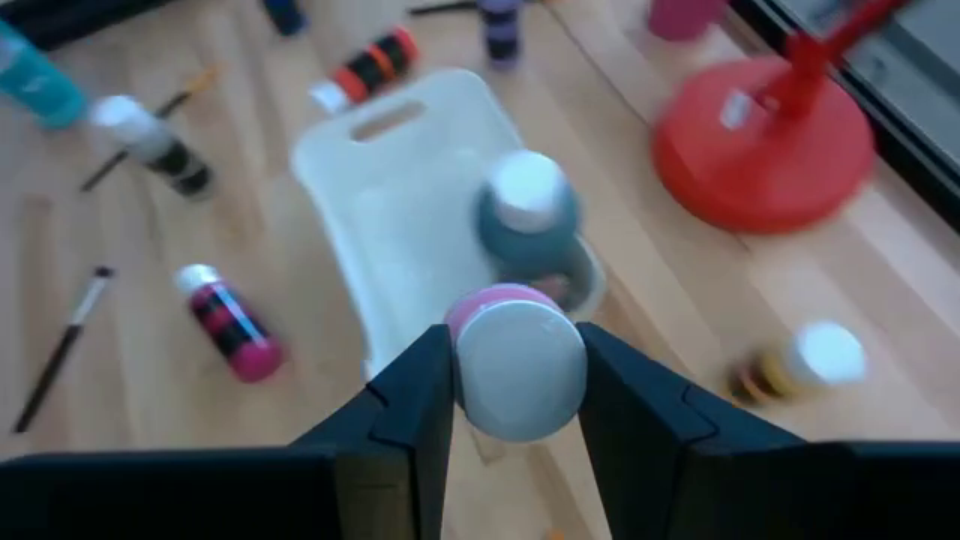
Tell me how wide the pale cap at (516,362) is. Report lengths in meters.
0.024
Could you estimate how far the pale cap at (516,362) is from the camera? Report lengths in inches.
3.6
